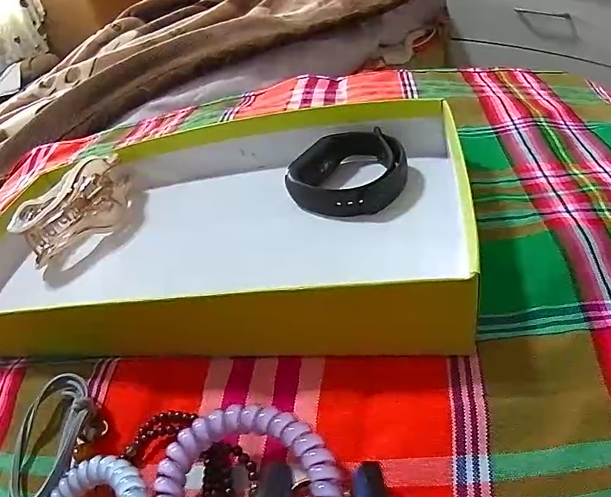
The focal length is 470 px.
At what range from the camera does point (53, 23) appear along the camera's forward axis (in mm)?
2043

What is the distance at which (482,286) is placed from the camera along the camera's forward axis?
17.0 cm

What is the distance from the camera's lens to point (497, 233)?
19.4cm

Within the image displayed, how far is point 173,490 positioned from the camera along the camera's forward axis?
11.2 cm

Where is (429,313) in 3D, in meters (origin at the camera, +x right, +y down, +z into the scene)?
(0.037, 0.018, 0.136)

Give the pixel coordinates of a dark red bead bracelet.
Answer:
(168, 426)

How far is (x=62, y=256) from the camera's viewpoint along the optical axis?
0.848 ft

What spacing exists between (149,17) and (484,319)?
5.012ft

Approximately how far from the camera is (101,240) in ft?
0.852

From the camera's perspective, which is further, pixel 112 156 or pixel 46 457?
pixel 112 156

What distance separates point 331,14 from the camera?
2.427 ft

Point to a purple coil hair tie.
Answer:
[245, 426]

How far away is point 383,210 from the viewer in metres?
0.219

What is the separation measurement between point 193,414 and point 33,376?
0.090 metres

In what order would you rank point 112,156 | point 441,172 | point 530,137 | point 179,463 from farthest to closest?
point 112,156
point 530,137
point 441,172
point 179,463

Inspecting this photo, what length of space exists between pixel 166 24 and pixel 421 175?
1268 millimetres

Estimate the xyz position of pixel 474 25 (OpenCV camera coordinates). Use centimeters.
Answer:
(31.0, -44.4, 79.7)

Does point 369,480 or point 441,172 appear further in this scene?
point 441,172

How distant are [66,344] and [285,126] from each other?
16.6cm
